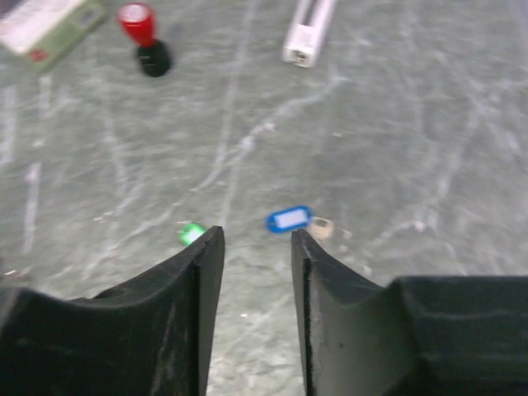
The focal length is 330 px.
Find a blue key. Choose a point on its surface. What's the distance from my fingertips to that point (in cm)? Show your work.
Where the fingertips would meet: at (263, 232), depth ~ 14.9 cm
Blue key: at (289, 218), depth ~ 33.4 cm
Ahead = object depth - fingertip depth = 33.4 - 14.9 = 18.5 cm
Right of the fingertips ~ 2.3 cm
Down from the fingertips ~ 0.6 cm
Distance = sqrt(ahead**2 + right**2 + down**2) = sqrt(18.5**2 + 2.3**2 + 0.6**2) = 18.7 cm
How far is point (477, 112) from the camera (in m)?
0.385
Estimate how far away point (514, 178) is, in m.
0.360
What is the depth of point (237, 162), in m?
0.357
